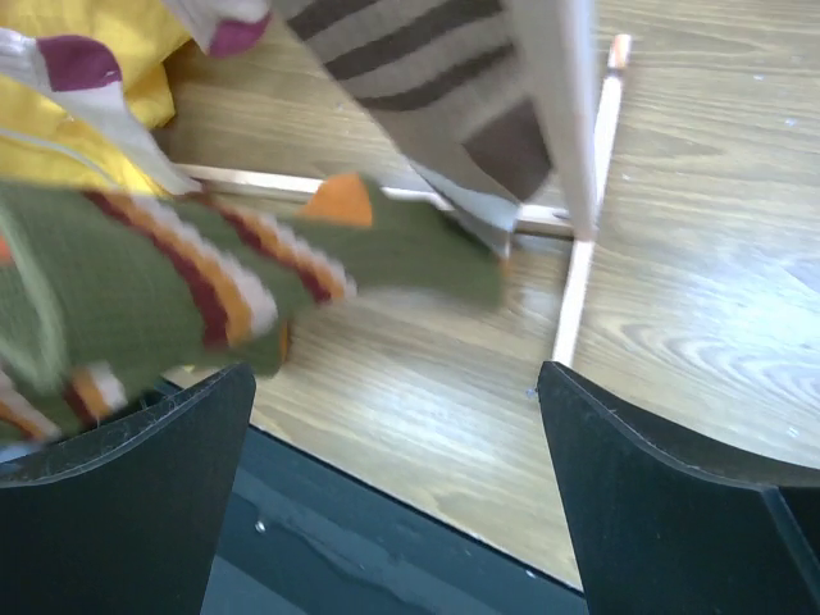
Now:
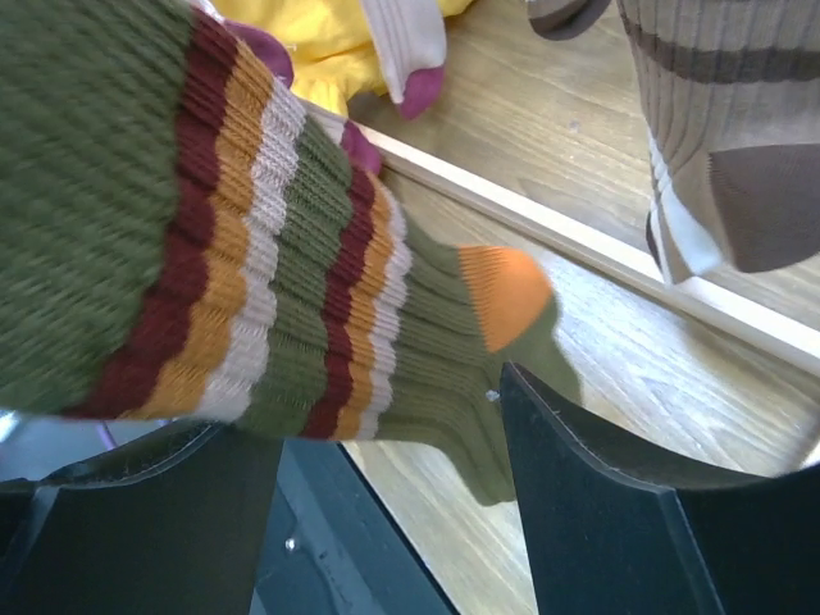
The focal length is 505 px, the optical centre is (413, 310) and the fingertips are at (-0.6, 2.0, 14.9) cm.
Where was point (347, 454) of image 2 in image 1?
[272, 436]
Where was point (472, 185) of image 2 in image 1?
[277, 184]
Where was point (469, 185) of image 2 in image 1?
[275, 184]
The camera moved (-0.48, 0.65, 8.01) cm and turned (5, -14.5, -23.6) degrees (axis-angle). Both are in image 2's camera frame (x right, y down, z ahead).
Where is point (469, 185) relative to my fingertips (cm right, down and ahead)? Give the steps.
Same point in image 1: (275, 184)
Lens distortion: small
With the camera's turn undone = (275, 184) rotated by (-5, 14.5, 23.6) degrees = (454, 214)
Disparity in y = 214 − 185 = 29 px
Pixels from centre = 214 − 310 = -96 px
Depth = (focal length × move down − pixels from centre × move ahead) / disparity = (505 × 0.65 − (-96) × 8.01) / 29 = (328.25 − (-768.96)) / 29 = 1097.21 / 29 = 37.8 cm
Right of the camera = (x − centre x) × depth / focal length = (469 − 413) × 37.8 / 505 = 4.2 cm
Down from the camera = (y − centre y) × depth / focal length = (185 − 310) × 37.8 / 505 = -9.4 cm
From the fingertips = (right, down, depth) − fingertips = (4.2, -9.4, 37.8) − (-0.6, 2.0, 14.9) = (4.8, -11.4, 22.9) cm
Between the fingers? no
